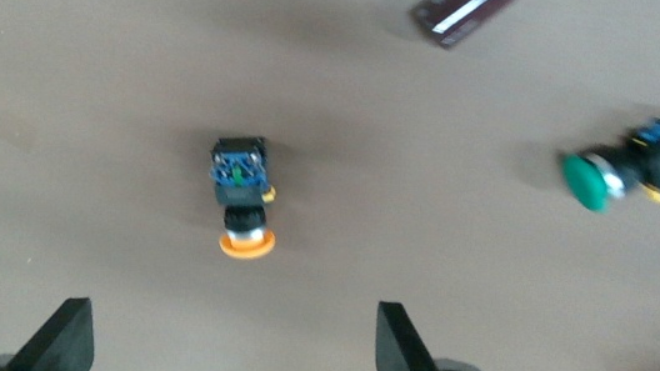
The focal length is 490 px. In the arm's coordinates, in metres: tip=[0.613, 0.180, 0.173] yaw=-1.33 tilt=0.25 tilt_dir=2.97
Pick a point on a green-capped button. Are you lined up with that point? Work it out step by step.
Green-capped button: pixel (600, 180)
Going straight down, the gripper lands at: (279, 132)
Offset right in the picture ≈ 0.200 m
Offset up in the picture ≈ -0.016 m
Picture right, in the arm's axes = (cos(yaw), sin(yaw)) = (cos(-1.33), sin(-1.33)) = (0.238, -0.971)
Picture up, in the arm's axes = (-sin(yaw), cos(yaw)) = (0.971, 0.238)
Move = offset right × picture right + offset up × picture up = 0.200 × (0.238, -0.971) + (-0.016) × (0.971, 0.238) = (0.032, -0.198) m
Goal = tip + move = (0.613, 0.180) + (0.032, -0.198) = (0.645, -0.018) m
Distance to move = √(0.032² + (-0.198)²) = 0.201 m
Lined up (within 0.02 m)? 0.201 ≥ 0.02, so no
